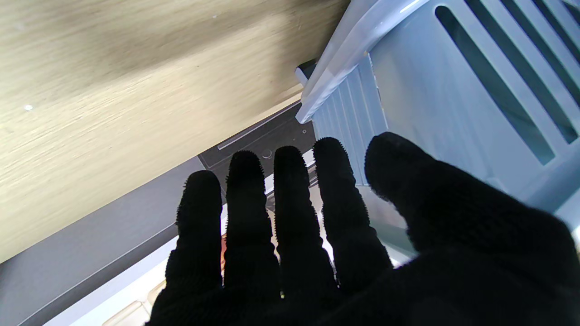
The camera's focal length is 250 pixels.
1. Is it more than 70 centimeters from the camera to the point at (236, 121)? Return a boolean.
False
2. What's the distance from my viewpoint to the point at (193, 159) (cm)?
51.4
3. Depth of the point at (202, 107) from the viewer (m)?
0.282
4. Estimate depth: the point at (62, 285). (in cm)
45.1
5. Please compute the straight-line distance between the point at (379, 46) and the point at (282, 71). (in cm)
18.4
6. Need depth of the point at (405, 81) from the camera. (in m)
0.147
